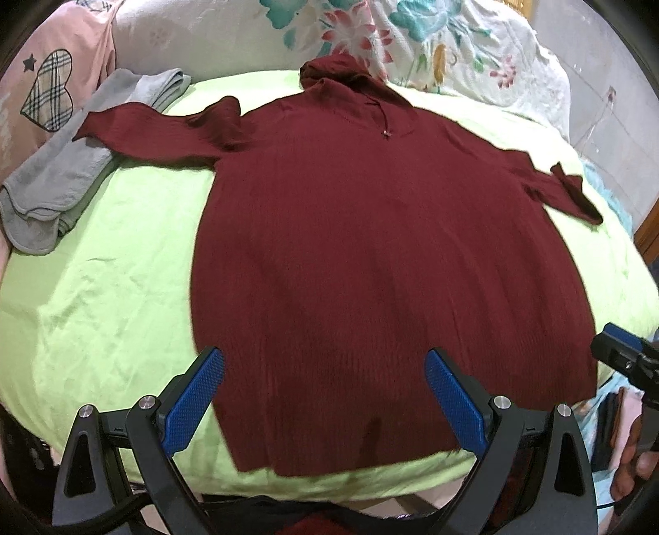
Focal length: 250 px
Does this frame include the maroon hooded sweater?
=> Yes.
